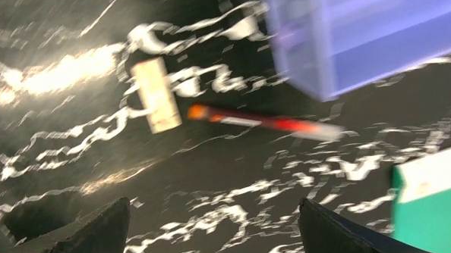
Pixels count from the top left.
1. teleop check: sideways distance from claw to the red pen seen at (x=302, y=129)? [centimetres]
About 8 centimetres to the right.
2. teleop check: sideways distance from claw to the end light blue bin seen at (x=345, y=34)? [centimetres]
About 11 centimetres to the right.
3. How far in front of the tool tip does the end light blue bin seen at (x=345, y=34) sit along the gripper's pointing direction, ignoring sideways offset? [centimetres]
Estimated 16 centimetres.
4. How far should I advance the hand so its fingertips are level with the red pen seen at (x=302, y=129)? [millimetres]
That'd be 119 millimetres.
